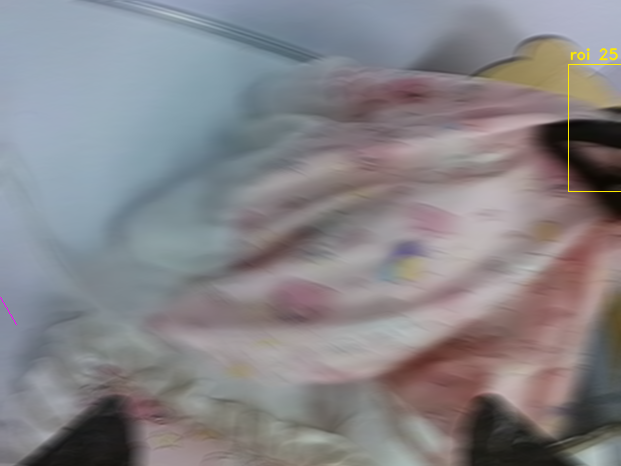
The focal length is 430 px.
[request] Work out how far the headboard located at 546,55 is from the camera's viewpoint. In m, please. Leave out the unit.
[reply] 0.480
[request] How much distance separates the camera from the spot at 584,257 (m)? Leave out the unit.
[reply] 0.205
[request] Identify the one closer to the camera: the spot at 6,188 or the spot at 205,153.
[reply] spot at 6,188
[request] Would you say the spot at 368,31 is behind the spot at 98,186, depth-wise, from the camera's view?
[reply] Yes
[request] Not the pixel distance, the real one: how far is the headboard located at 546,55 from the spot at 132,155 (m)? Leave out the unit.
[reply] 0.520
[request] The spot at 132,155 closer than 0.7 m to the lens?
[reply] Yes
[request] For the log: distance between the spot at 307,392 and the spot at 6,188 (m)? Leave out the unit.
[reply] 0.297
